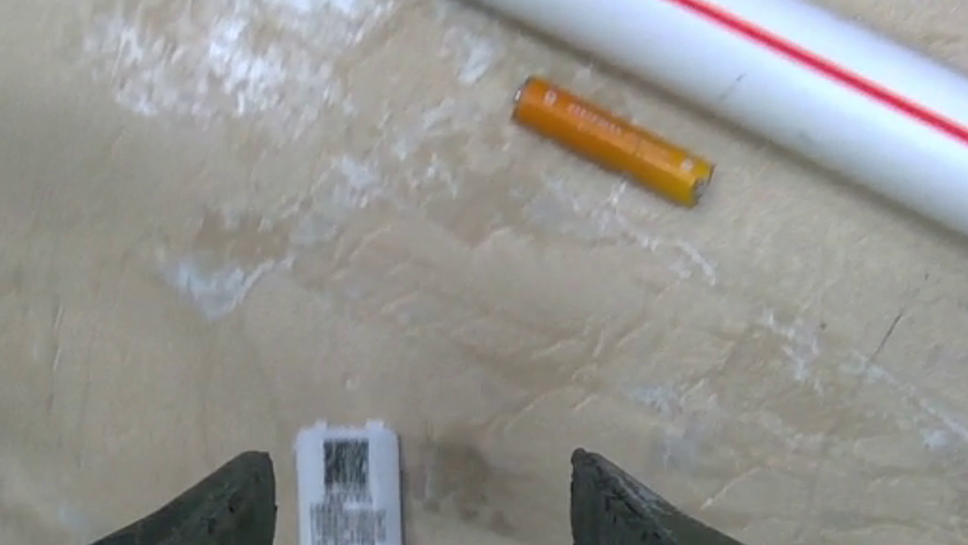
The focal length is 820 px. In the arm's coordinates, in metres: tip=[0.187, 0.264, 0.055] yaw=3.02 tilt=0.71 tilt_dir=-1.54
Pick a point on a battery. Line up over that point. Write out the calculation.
Battery: at (628, 150)
Spot straight below the gripper: (443, 427)
Gap right in the picture ≈ 0.039 m
Gap up in the picture ≈ 0.061 m
Picture right, in the arm's axes = (cos(yaw), sin(yaw)) = (cos(3.02), sin(3.02)) = (-0.993, 0.121)
Picture up, in the arm's axes = (-sin(yaw), cos(yaw)) = (-0.121, -0.993)
Move = gap right × picture right + gap up × picture up = 0.039 × (-0.993, 0.121) + 0.061 × (-0.121, -0.993) = (-0.046, -0.056) m
New position = tip + move = (0.187, 0.264) + (-0.046, -0.056) = (0.141, 0.208) m
Length of the move = √((-0.046)² + (-0.056)²) = 0.072 m
Already lined up (within 0.02 m)? 0.072 ≥ 0.02, so no
